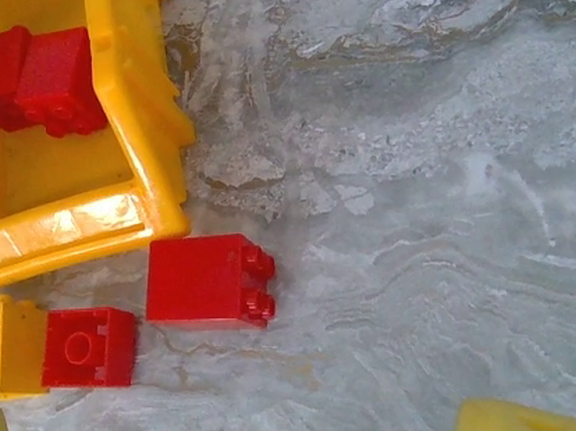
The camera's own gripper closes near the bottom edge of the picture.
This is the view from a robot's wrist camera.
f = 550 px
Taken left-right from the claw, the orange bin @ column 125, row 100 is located 3.5 cm to the left.
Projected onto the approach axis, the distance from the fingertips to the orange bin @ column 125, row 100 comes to 11.8 cm.
